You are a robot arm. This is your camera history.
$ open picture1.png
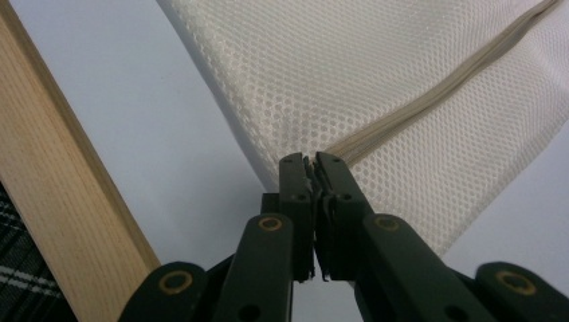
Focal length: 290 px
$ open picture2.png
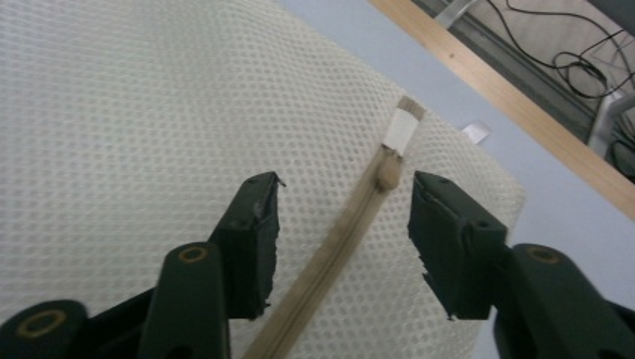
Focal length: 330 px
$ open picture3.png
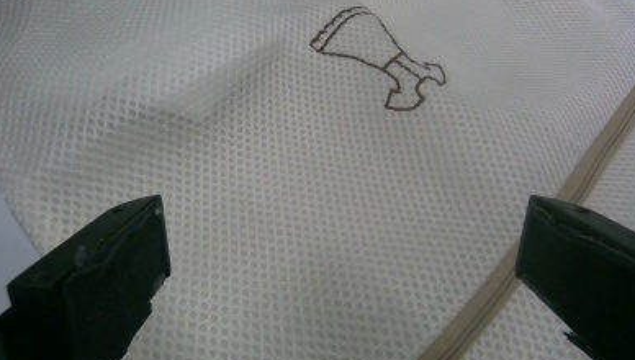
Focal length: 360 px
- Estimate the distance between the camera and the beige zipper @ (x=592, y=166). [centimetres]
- Somewhere near 18.3 cm.
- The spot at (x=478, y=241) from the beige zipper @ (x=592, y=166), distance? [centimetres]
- The distance is about 8.1 cm.
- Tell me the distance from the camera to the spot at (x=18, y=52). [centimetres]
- It's 18.6 cm away.
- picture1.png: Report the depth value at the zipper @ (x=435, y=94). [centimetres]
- Depth: 17.3 cm.
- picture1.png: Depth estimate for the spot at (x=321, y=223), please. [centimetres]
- The depth is 8.2 cm.
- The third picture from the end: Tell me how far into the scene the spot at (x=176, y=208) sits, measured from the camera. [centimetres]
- Roughly 11.7 cm from the viewpoint.
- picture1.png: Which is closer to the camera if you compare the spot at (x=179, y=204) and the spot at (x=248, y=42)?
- Pretty sure it's the spot at (x=179, y=204).
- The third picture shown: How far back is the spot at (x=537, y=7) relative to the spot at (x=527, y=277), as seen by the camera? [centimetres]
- Roughly 17.0 cm farther from the camera.
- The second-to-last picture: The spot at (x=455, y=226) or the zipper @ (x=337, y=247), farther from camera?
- The zipper @ (x=337, y=247) is the more distant one.
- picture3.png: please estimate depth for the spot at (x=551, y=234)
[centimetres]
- 7.7 cm, roughly.
